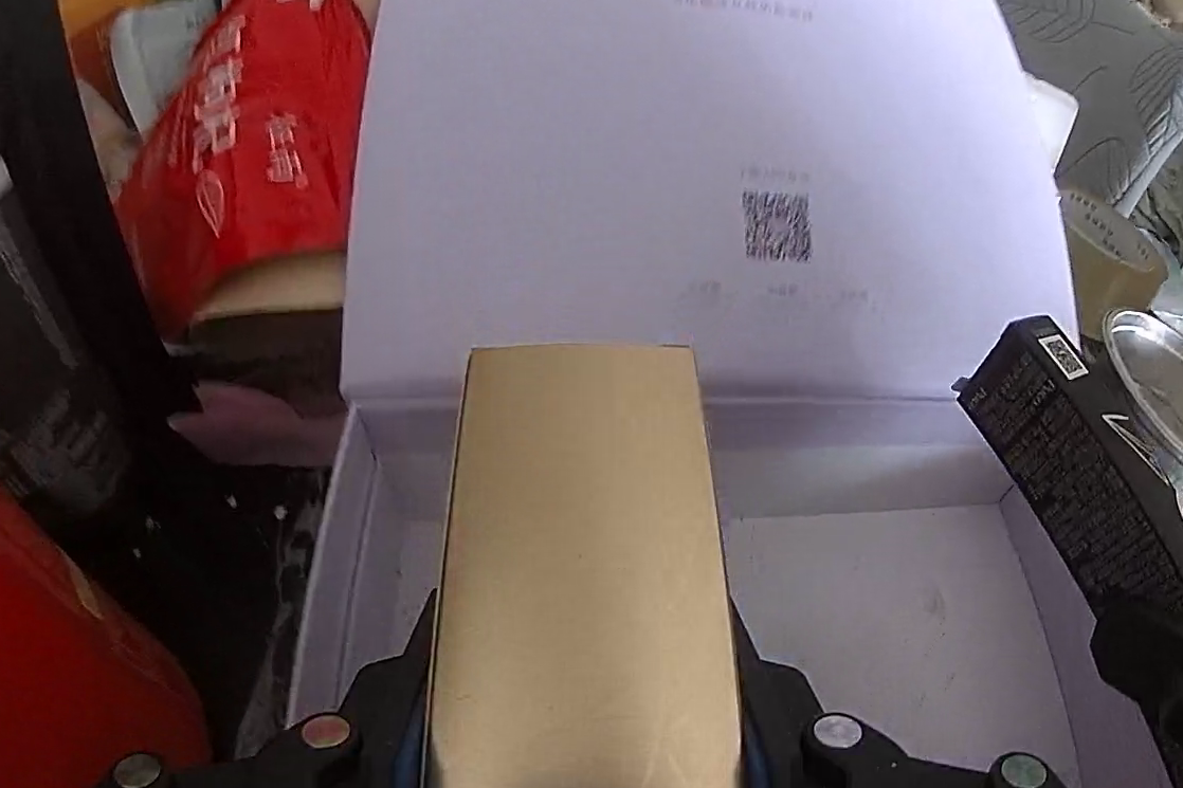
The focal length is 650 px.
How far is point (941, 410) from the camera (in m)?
0.17
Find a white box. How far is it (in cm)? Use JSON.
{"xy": [550, 183], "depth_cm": 15.8}
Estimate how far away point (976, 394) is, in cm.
12.1
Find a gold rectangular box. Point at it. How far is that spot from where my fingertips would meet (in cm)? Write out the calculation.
Where the fingertips would meet: pixel (571, 607), depth: about 13.1 cm
Gold rectangular box: pixel (585, 699), depth: about 8.4 cm
Forward = object depth - fingertip depth = 8.4 - 13.1 = -4.7 cm
Right of the fingertips: about 0.2 cm
Down from the fingertips: about 0.1 cm
Straight-line distance = sqrt(forward^2 + right^2 + down^2) = sqrt((-4.7)^2 + 0.2^2 + 0.1^2) = 4.7 cm
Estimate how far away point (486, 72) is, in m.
0.16
